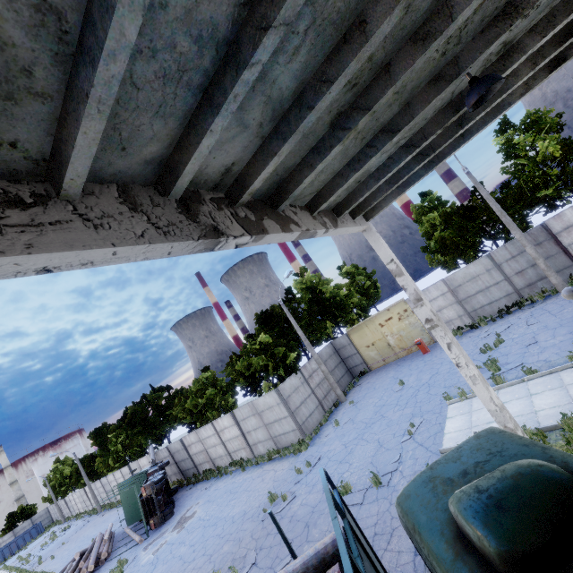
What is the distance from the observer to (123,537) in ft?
74.4

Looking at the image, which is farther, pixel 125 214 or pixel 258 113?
pixel 258 113

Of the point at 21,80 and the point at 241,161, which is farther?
the point at 241,161

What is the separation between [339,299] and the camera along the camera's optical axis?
2902cm

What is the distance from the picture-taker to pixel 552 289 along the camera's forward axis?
16.3m

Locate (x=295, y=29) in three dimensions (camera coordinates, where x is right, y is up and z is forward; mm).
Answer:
(81, 2446, 2723)

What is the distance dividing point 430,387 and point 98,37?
17116 mm

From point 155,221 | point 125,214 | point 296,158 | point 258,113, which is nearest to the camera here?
point 125,214

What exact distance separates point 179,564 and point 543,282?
24.5m

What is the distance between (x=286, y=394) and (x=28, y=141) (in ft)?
62.1

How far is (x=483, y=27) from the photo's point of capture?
4.09m

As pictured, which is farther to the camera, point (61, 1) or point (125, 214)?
point (125, 214)

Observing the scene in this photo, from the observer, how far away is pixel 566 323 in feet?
41.6

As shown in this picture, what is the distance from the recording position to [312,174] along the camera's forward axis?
15.2ft

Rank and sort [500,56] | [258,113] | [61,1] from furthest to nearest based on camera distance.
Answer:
[500,56] > [258,113] > [61,1]

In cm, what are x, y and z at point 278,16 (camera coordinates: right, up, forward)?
(-6, 213, 226)

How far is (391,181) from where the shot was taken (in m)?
7.21

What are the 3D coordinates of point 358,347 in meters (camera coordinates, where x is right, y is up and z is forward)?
(6.14, -5.22, 24.41)

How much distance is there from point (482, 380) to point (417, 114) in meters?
7.10

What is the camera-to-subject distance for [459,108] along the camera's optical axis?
17.8 ft

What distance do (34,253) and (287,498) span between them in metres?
15.0

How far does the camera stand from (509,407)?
9.85m

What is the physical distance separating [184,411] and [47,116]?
3013 centimetres
